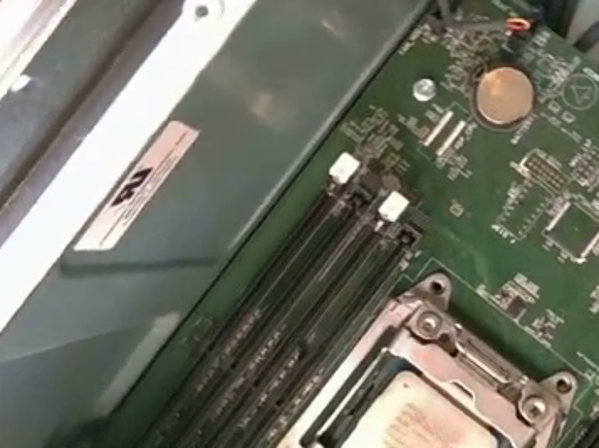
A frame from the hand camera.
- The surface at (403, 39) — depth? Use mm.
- ~236 mm
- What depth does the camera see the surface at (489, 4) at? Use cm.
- ~23.1 cm
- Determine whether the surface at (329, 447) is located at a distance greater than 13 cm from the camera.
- yes
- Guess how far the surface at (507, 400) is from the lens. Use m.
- ~0.219 m
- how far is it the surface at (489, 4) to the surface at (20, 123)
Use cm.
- ~18.5 cm
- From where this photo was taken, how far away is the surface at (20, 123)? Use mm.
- ~91 mm
